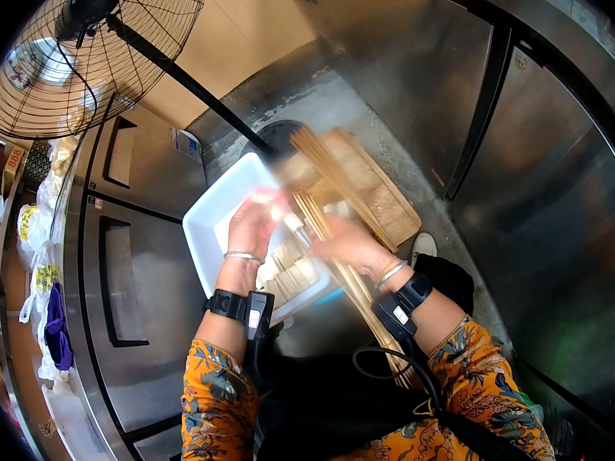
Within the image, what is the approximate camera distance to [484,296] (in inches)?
25.92

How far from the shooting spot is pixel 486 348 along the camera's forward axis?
214 mm

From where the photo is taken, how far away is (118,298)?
395mm

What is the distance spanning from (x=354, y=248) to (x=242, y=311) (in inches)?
7.04

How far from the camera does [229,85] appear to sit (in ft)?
3.02

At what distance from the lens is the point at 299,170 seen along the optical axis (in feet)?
1.89

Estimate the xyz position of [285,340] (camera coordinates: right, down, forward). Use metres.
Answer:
(-0.096, 0.466, 0.927)

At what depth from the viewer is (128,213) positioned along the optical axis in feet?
1.70

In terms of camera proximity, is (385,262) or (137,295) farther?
(137,295)

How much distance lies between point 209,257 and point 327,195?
0.31 m

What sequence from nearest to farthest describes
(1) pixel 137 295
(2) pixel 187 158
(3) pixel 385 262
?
1. (3) pixel 385 262
2. (1) pixel 137 295
3. (2) pixel 187 158

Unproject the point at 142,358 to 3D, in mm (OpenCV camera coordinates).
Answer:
(-416, 311, 417)

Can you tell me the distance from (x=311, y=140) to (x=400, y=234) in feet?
1.05

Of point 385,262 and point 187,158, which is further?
point 187,158

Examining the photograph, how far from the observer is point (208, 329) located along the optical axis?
284mm

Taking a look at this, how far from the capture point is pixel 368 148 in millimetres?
940

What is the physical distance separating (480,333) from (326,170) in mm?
462

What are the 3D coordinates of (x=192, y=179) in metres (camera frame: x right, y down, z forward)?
(-0.491, -0.218, 0.913)

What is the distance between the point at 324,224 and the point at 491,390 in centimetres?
33.5

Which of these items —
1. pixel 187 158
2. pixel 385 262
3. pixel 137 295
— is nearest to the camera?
pixel 385 262

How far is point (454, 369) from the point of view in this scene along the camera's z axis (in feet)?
0.73

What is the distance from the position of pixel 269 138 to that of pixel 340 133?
608mm
